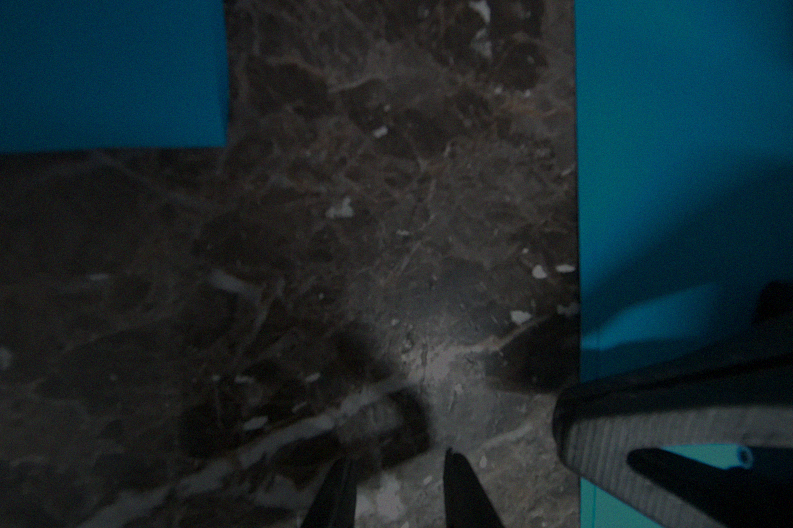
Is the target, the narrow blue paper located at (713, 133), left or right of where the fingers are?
right

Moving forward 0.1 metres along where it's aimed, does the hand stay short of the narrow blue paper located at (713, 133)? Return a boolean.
false

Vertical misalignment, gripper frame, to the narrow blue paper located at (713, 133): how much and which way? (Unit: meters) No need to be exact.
0.08 metres up

